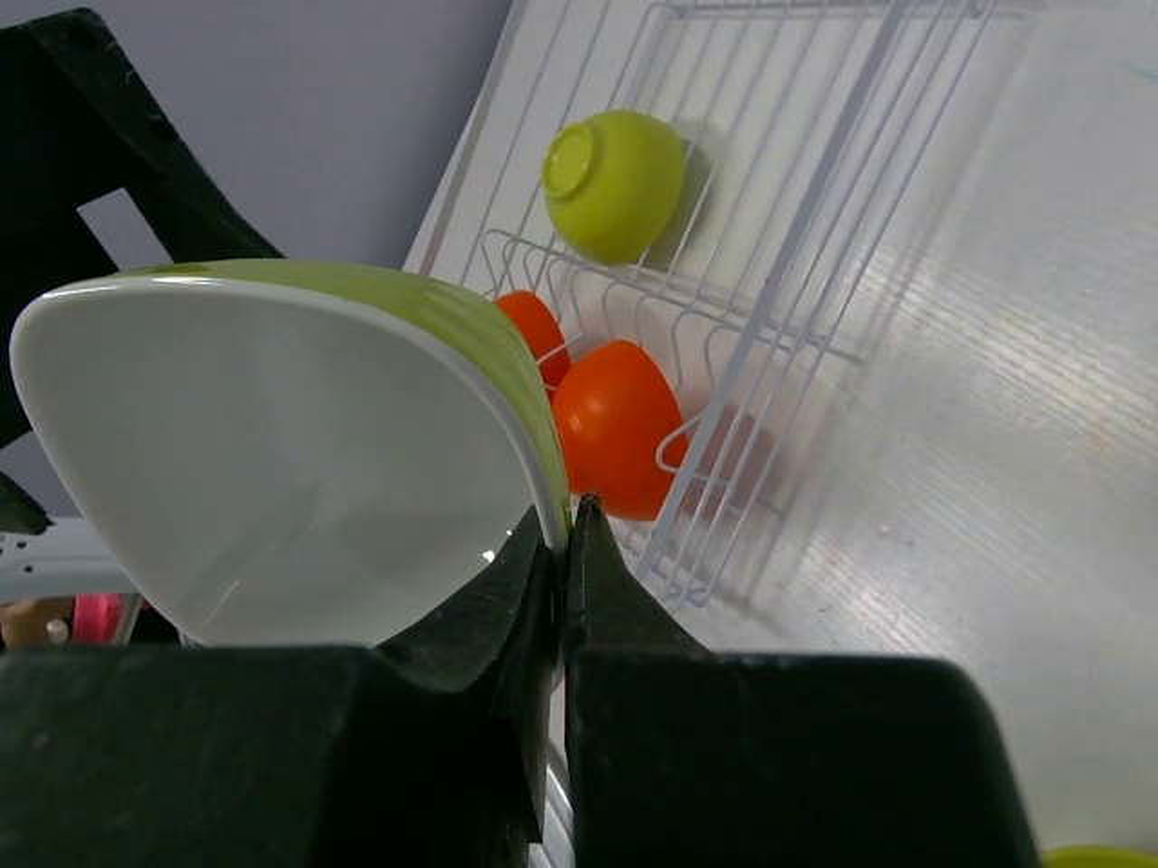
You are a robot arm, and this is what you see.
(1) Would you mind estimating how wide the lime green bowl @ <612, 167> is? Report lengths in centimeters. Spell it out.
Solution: ten centimetres
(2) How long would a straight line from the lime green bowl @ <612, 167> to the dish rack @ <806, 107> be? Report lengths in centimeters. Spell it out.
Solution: thirteen centimetres
